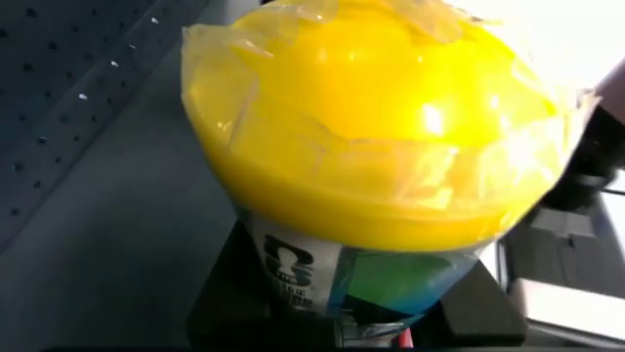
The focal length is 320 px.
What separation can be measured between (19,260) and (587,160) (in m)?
0.585

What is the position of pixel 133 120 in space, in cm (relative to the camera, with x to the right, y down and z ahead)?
(-17.3, -6.1, 30.7)

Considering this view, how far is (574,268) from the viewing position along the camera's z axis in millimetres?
406

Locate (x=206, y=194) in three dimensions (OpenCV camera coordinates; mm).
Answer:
(-88, 9, 266)

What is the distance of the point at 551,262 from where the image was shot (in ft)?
1.348

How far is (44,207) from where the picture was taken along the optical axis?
249 millimetres

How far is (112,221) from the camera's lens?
246mm

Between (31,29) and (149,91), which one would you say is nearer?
(31,29)

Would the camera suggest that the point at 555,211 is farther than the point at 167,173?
Yes

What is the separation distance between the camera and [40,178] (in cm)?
24.5

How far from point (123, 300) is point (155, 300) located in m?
0.021

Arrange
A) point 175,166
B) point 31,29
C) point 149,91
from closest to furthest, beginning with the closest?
1. point 31,29
2. point 175,166
3. point 149,91

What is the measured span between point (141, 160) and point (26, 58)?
10.1 cm

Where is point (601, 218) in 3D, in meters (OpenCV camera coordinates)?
(0.401, 0.047, 0.443)

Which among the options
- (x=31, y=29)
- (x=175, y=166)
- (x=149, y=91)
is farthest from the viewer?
(x=149, y=91)

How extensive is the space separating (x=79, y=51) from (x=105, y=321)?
0.683ft

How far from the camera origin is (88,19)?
0.835ft

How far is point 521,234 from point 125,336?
0.469 meters

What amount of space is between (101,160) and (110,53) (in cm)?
9.9

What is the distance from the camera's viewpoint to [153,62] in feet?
1.151

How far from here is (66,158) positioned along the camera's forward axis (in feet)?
0.872

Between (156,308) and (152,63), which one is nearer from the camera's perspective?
(156,308)

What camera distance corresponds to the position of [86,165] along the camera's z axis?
273 mm
